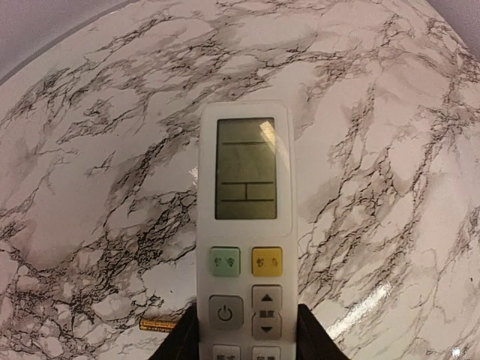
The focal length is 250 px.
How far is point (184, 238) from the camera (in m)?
0.204
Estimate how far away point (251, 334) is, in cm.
7.6
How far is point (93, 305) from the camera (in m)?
0.181
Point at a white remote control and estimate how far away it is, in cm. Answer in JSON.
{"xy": [247, 290], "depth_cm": 7.9}
